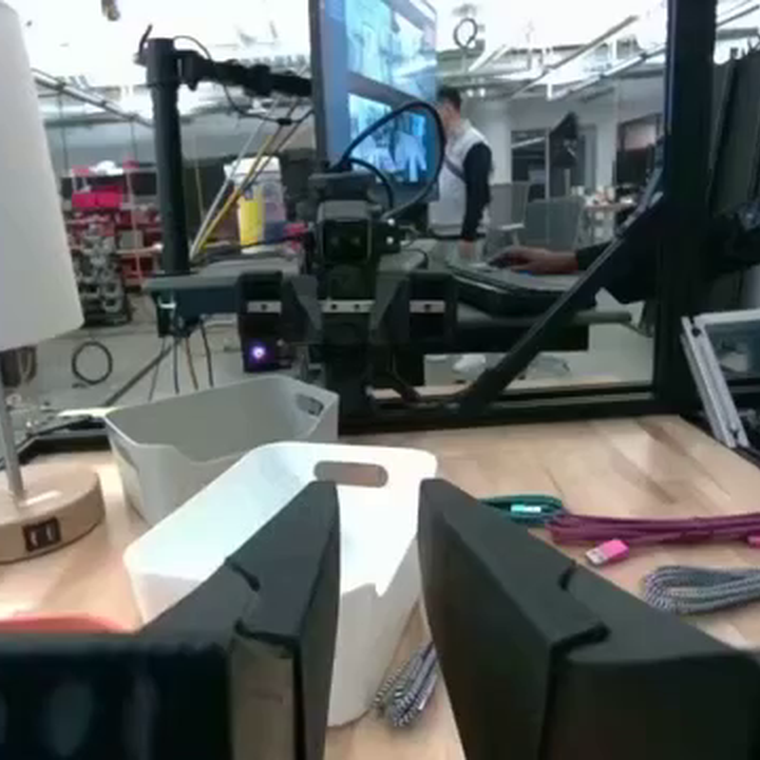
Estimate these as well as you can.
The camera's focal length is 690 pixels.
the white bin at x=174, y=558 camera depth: 365 mm
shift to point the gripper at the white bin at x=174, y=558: left by 86 mm and down by 156 mm
